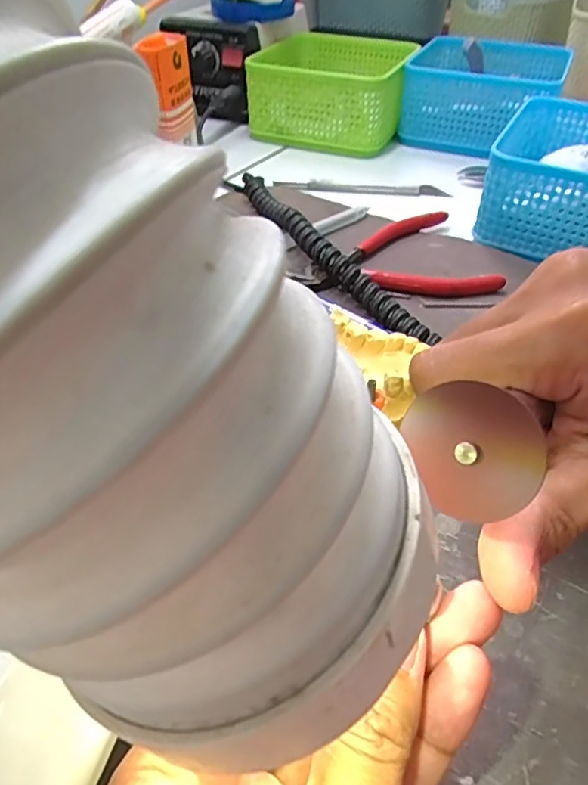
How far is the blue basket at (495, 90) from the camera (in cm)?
52.2
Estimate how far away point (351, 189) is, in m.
0.446
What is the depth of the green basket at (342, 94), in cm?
53.3
